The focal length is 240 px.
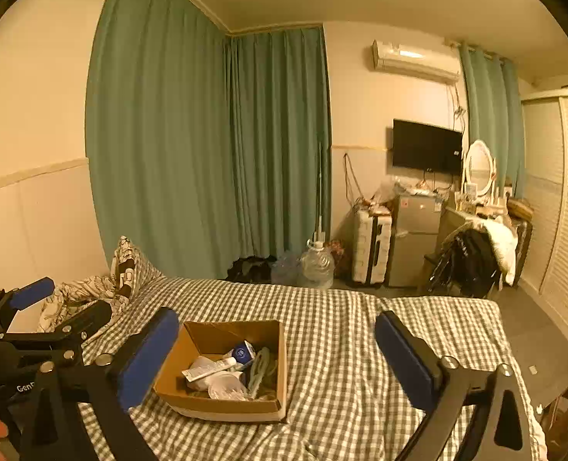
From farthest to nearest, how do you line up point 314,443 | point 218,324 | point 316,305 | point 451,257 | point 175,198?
point 175,198 → point 451,257 → point 316,305 → point 218,324 → point 314,443

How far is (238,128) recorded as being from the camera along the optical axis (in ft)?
7.007

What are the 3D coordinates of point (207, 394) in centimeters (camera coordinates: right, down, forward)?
(-15.3, 32.8, 37.5)

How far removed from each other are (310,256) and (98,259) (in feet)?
4.449

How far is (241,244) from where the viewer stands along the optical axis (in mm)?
2454

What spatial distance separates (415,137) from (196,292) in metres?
2.097

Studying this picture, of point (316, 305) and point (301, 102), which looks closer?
point (316, 305)

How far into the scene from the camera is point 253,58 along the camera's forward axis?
1925 millimetres

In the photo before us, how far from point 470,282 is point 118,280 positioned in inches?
63.27

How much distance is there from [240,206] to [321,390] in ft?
6.913

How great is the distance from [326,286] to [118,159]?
5.207ft

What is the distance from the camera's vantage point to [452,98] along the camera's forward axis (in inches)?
63.67

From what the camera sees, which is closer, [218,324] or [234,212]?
[218,324]

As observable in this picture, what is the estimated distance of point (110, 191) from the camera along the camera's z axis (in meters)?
0.831

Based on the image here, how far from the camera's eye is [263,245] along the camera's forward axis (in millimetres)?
2474

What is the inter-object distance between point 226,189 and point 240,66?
1.315 m

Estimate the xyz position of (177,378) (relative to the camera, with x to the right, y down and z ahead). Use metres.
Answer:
(-0.213, 0.293, 0.372)

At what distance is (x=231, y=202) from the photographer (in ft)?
7.469

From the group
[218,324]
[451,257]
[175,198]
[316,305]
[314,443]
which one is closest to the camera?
[314,443]

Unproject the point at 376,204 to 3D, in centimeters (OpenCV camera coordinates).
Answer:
(78.2, -22.1, 189.2)

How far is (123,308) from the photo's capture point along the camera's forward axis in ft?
1.771

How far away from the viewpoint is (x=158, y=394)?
0.290 metres
